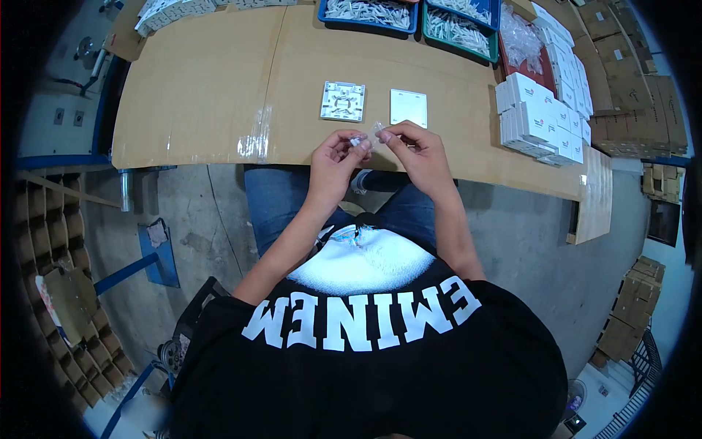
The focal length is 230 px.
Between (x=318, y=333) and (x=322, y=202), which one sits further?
(x=322, y=202)

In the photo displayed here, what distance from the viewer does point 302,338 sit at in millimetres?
221

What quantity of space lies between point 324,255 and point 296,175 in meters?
0.26

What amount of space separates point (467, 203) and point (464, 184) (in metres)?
0.14

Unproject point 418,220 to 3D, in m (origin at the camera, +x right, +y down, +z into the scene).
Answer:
(0.134, 0.017, 0.476)

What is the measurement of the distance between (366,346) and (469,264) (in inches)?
8.82

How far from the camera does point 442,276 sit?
1.123 feet

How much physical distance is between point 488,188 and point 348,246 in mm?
1239

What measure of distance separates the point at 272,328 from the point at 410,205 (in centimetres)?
39.9

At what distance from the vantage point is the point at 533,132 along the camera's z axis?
0.37 m

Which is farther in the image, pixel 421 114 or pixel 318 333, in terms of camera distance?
pixel 421 114

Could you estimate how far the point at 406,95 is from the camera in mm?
448

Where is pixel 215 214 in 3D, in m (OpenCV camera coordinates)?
(-0.810, 0.013, 1.110)

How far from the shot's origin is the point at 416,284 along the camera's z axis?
32.4 cm

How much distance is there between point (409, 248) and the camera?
1.174 ft

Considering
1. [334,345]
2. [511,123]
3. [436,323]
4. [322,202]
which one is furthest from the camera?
[511,123]

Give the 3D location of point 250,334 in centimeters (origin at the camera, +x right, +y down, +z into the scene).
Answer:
(-13.8, 15.8, 23.6)

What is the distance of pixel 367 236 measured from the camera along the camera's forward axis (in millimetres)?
363

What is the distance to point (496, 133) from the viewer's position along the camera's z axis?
492 millimetres

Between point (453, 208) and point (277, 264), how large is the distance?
0.29m

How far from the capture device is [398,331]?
0.26 m

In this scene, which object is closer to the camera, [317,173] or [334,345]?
[334,345]

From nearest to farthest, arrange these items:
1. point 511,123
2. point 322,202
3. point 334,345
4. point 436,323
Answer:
point 334,345 → point 436,323 → point 322,202 → point 511,123
